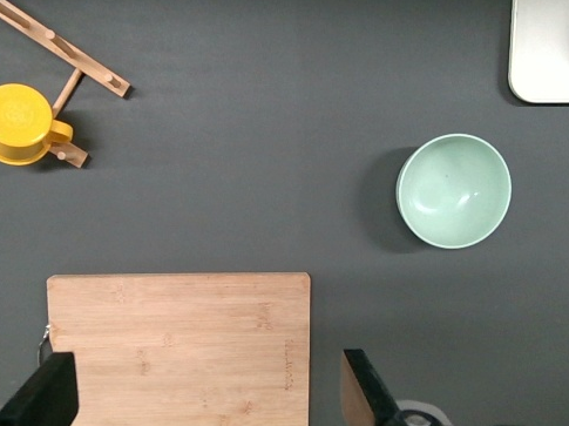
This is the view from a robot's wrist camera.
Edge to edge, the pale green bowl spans one hundred thirty-five millimetres.
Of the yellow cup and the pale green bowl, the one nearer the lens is the yellow cup.
